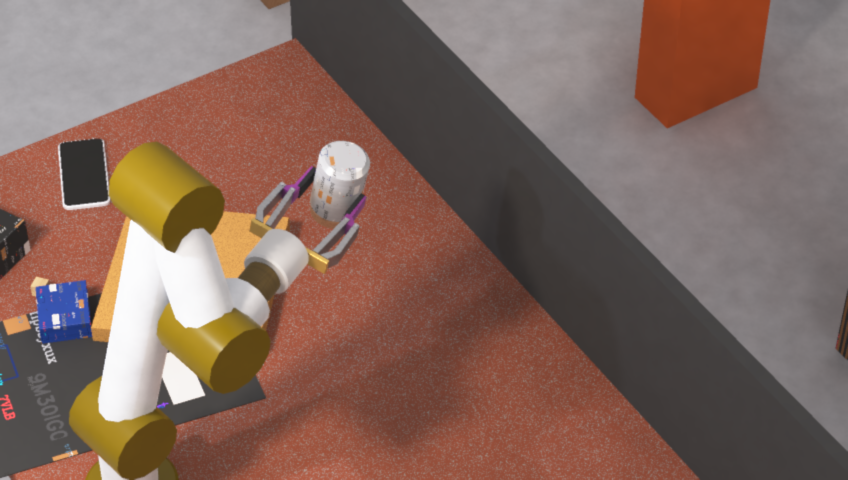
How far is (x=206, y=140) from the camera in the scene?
10.988 ft

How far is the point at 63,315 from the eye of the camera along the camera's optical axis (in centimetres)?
304.9

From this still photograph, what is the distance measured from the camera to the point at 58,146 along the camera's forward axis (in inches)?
131.04

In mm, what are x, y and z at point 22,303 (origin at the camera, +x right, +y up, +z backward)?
(-570, -90, -3110)

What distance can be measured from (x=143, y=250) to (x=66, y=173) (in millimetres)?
749

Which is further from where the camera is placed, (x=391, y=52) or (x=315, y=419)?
(x=391, y=52)

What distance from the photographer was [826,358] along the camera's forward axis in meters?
4.256

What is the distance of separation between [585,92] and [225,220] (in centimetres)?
176.0

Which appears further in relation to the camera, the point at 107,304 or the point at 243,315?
the point at 107,304

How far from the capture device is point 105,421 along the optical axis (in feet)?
8.917

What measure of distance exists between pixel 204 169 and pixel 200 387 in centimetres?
43.5

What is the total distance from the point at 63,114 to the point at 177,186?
2287 mm

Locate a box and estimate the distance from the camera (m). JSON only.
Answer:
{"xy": [63, 311], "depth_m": 3.054}

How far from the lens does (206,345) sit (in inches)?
101.21

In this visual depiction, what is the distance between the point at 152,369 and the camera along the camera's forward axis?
8.779 feet

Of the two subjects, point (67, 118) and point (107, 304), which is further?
point (67, 118)

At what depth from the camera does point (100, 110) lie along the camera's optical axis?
187.01 inches

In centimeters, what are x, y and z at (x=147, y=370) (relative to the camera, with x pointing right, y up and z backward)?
(-33.7, -15.9, -267.3)
